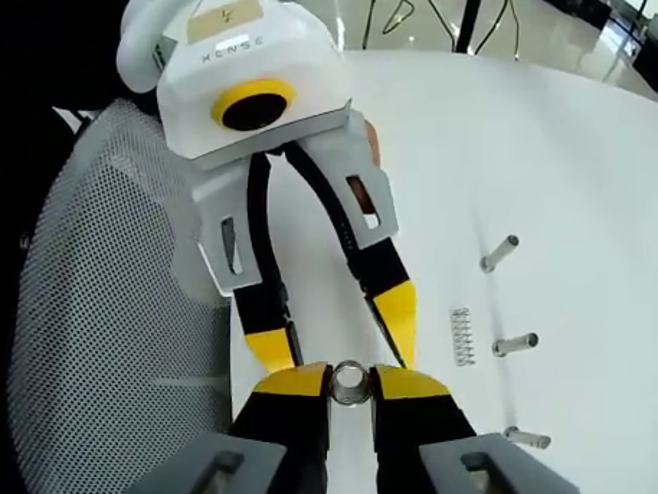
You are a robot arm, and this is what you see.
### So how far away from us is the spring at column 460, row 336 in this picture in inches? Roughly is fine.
Around 10 in.

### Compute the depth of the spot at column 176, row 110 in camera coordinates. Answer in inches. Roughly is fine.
I'd say 3 in.

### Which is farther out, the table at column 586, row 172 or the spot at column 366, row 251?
My answer is the table at column 586, row 172.

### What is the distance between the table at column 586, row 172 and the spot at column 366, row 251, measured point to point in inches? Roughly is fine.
Approximately 17 in.

